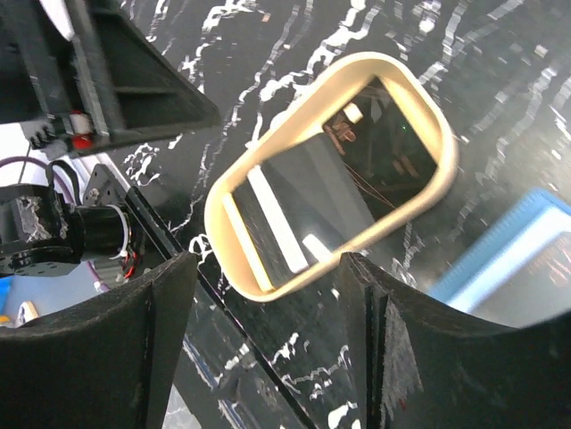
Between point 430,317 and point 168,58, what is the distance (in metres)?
0.39

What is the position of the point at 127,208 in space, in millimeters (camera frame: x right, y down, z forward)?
(-189, -11, 415)

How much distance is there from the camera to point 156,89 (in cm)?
19.4

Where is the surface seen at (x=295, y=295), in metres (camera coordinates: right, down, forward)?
(0.008, 0.064, 0.292)

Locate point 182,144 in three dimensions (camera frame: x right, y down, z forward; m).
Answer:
(-0.108, -0.077, 0.366)

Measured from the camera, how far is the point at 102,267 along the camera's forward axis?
46.4cm

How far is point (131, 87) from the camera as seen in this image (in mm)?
187

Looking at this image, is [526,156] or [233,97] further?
[233,97]

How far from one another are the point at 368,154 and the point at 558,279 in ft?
0.42

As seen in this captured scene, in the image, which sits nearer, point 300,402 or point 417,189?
point 417,189

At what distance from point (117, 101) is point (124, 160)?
278 millimetres

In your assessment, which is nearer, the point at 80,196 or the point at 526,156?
the point at 526,156

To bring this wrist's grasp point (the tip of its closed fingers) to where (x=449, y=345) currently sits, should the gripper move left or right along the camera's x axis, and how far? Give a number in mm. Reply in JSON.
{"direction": "right", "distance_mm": 35}

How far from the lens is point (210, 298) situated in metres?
0.35

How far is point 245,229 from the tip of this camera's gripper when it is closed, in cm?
13.2

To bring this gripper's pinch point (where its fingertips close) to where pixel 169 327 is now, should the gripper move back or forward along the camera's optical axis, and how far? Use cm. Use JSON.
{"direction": "back", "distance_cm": 3.9}

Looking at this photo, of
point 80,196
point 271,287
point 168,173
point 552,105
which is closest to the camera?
point 552,105

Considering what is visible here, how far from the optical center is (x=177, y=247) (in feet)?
1.25

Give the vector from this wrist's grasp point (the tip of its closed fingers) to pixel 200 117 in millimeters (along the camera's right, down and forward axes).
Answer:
(-45, -79, 69)

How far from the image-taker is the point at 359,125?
0.24m

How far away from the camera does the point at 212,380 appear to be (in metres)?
0.35

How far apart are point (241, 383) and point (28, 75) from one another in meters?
0.29

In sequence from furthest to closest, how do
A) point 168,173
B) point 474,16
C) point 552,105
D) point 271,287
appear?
1. point 168,173
2. point 271,287
3. point 474,16
4. point 552,105

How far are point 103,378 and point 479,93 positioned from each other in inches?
9.31

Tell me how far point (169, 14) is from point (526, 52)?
338 mm

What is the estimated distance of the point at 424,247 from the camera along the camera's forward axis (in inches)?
9.18

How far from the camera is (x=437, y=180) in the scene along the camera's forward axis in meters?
0.19
